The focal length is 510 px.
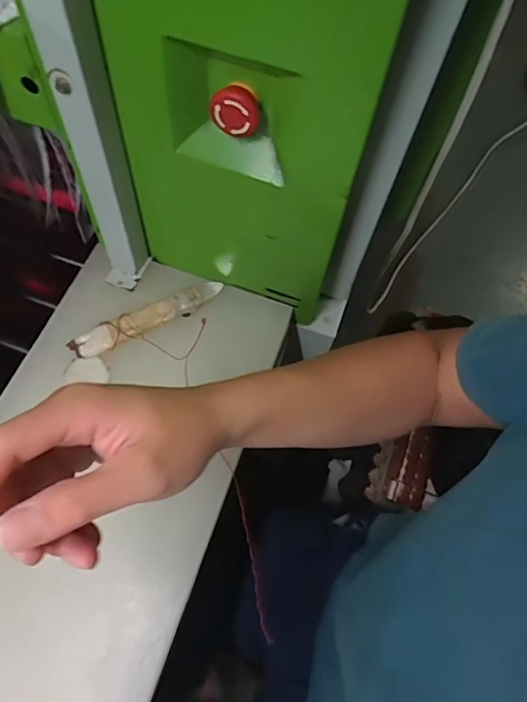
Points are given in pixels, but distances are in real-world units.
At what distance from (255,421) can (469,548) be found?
149mm

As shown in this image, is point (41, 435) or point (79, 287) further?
point (79, 287)

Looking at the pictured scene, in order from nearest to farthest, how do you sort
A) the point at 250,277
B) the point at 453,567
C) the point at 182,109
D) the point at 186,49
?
the point at 453,567
the point at 186,49
the point at 182,109
the point at 250,277

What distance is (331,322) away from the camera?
0.591 m

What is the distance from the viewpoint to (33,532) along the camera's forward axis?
9.25 inches

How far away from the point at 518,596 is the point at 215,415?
0.187 m

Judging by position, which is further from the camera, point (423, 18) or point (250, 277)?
point (250, 277)

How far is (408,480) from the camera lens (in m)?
0.713

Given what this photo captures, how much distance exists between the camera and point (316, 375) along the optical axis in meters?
0.377

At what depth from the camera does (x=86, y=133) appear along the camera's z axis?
39.6 centimetres

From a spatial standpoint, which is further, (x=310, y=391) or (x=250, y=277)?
(x=250, y=277)

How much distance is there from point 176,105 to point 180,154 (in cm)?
4.4

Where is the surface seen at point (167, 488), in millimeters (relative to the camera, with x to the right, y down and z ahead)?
(-51, 74, 272)

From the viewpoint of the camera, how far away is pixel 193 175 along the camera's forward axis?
44.4 centimetres

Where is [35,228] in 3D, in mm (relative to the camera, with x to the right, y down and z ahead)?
(-276, -147, 614)

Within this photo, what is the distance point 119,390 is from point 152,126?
0.790 ft

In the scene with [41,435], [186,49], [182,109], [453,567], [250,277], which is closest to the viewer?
[41,435]

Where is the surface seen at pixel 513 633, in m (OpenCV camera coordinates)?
(0.125, 0.141, 0.254)

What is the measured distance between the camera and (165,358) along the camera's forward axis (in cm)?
52.3

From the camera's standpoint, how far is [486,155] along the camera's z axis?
179.4cm

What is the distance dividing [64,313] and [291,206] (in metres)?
0.274

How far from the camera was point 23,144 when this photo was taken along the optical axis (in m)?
0.506

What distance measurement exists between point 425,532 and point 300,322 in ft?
0.944
